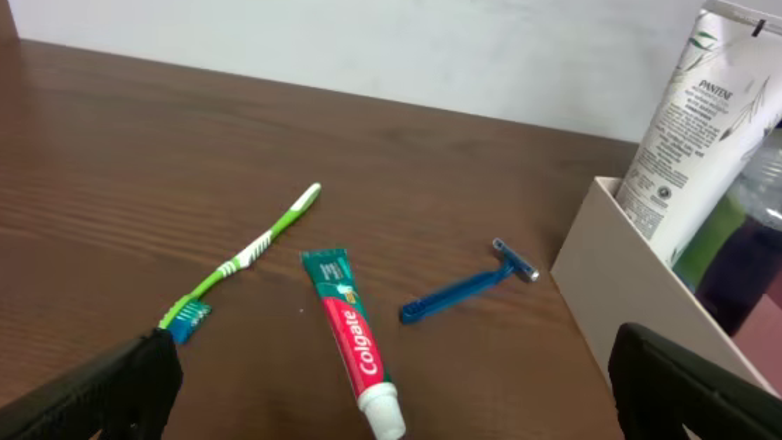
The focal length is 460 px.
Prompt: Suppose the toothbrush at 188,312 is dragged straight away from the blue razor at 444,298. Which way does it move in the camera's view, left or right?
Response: left

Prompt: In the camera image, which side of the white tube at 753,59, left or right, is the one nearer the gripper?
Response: left

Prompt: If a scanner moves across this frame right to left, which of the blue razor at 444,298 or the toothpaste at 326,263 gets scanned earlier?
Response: the blue razor

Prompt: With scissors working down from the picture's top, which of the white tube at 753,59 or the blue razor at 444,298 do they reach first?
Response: the white tube

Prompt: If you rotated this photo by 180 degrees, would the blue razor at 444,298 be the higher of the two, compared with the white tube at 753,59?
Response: yes

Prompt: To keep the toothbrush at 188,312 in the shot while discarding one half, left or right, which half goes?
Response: right

